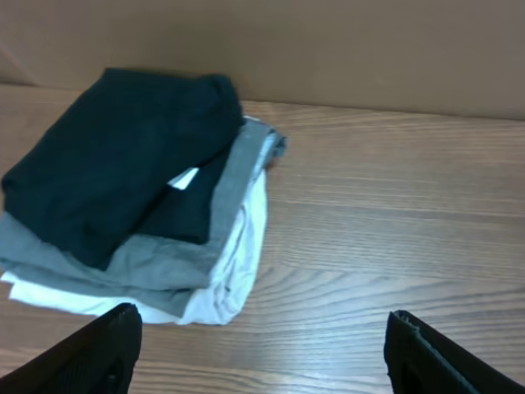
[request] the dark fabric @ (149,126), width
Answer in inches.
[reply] Approx. 7.0 inches
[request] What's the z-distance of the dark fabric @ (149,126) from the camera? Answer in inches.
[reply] Approx. 14.0 inches
